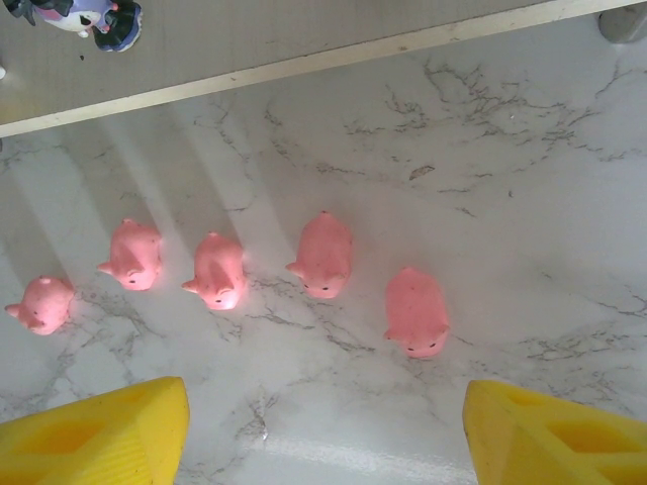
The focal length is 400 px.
<question>Say the depth of the marble table at [474, 163]. (Unit: centimetres) Just the number.</question>
<answer>21.6</answer>
<question>How far into the scene is the point at [264, 159], counting from the camera, in centimetres? Just the number.</question>
<answer>25.7</answer>
<question>Distance from camera: which is greater, the point at [502, 65] or the point at [512, 415]?</question>
<answer>point at [502, 65]</answer>
<question>Camera-to-point at [25, 398] range, in centimetres? Just the number.</question>
<answer>32.3</answer>
<question>From the camera's viewpoint, is the point at [295, 227] closer in than the point at [73, 376]? True or false?</question>
<answer>true</answer>
<question>Given 9 centimeters, is the point at [568, 33] nearer the camera than that? True or false?</question>
<answer>false</answer>
<question>Could you tell me how far apart the point at [512, 415] and the marble table at [474, 163] really are, in centimetres? Just the number.</question>
<answer>17.1</answer>
